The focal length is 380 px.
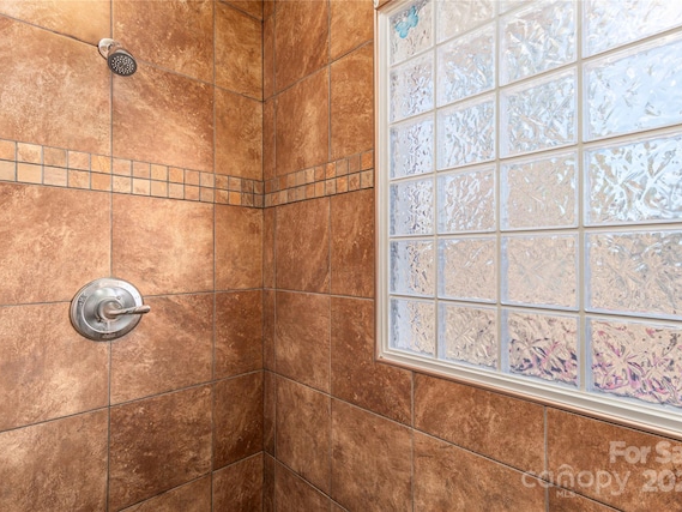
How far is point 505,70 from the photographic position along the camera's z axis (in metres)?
0.88

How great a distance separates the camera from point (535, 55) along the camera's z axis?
835 mm

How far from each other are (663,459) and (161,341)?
1371mm

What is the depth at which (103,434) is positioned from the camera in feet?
3.96

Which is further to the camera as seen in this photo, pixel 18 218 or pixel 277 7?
pixel 277 7

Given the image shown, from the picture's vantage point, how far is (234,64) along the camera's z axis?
152 cm

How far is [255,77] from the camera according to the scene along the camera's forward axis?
158cm

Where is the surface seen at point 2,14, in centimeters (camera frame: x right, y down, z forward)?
(-93, -66, 106)

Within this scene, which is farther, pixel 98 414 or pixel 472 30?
pixel 98 414

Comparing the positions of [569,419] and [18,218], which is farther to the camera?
[18,218]

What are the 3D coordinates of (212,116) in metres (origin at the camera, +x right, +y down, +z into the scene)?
(-0.49, -0.53, 1.45)

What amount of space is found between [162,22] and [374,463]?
64.2 inches

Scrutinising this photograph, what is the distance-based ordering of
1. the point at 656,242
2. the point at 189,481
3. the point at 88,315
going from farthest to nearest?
the point at 189,481, the point at 88,315, the point at 656,242

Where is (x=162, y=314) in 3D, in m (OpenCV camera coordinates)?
(-0.62, 0.21, 1.33)

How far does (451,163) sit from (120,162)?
1.04 meters

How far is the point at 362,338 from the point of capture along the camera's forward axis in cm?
118

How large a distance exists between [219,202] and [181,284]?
0.34 metres

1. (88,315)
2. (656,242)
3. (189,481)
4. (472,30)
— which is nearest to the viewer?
(656,242)

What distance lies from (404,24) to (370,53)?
0.12 m

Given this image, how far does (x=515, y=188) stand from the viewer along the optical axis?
871 millimetres

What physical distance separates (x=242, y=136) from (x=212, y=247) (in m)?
0.47

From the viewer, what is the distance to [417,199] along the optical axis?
3.54 ft

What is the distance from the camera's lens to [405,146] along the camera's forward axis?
111cm
